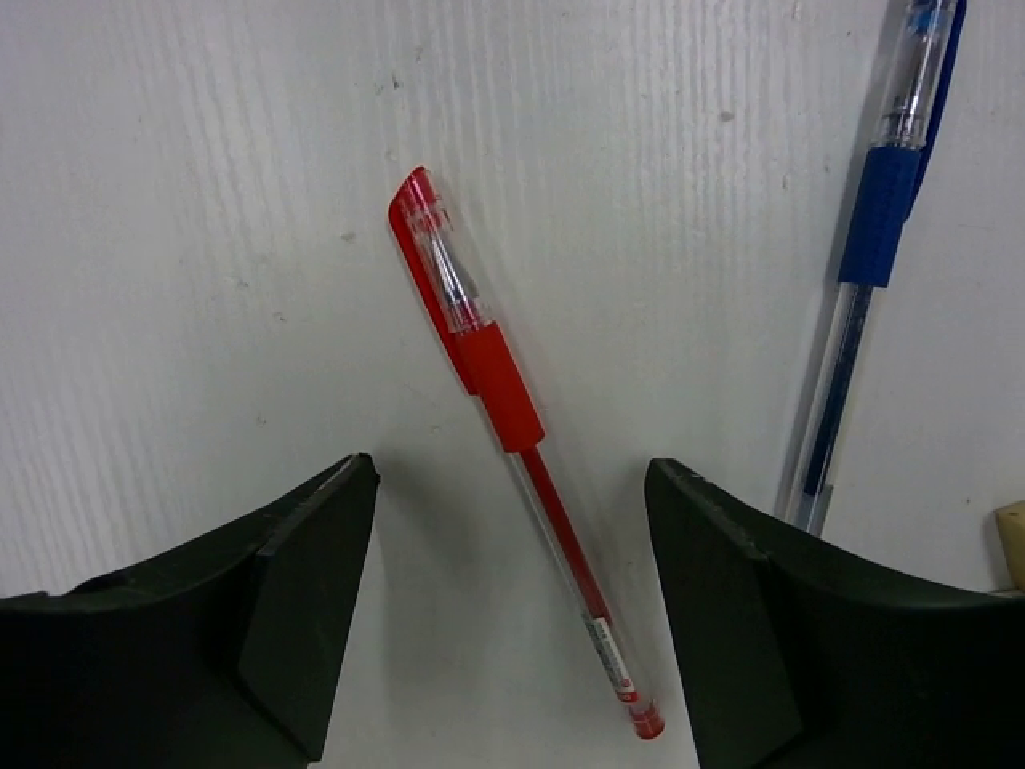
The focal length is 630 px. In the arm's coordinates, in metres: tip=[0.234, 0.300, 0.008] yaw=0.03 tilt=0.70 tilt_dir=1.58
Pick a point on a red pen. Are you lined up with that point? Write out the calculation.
Red pen: pixel (521, 433)
Where the gripper would land, going straight down: (507, 466)
Error right in the image: about 0.003 m
Error up in the image: about 0.010 m
Image right, in the arm's axes = (cos(yaw), sin(yaw)) = (cos(0.03), sin(0.03)) = (1.000, 0.030)
Image up, in the arm's axes = (-sin(yaw), cos(yaw)) = (-0.030, 1.000)
Move = error right * image right + error up * image up = 0.003 * (1.000, 0.030) + 0.010 * (-0.030, 1.000) = (0.003, 0.010) m
Goal = tip + move = (0.234, 0.300) + (0.003, 0.010) = (0.237, 0.310) m
Length of the move = sqrt(0.003^2 + 0.010^2) = 0.010 m
Lined up (within 0.02 m)? 0.010 < 0.02, so yes
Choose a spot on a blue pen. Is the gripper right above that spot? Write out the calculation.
Blue pen: pixel (865, 273)
Where the gripper would land, going straight down: (507, 466)
Error right in the image: about 0.078 m
Error up in the image: about 0.045 m
Image right, in the arm's axes = (cos(yaw), sin(yaw)) = (cos(0.03), sin(0.03)) = (1.000, 0.030)
Image up, in the arm's axes = (-sin(yaw), cos(yaw)) = (-0.030, 1.000)
Move = error right * image right + error up * image up = 0.078 * (1.000, 0.030) + 0.045 * (-0.030, 1.000) = (0.077, 0.047) m
Goal = tip + move = (0.234, 0.300) + (0.077, 0.047) = (0.311, 0.347) m
Length of the move = sqrt(0.077^2 + 0.047^2) = 0.090 m
Lined up (within 0.02 m)? 0.090 >= 0.02, so no
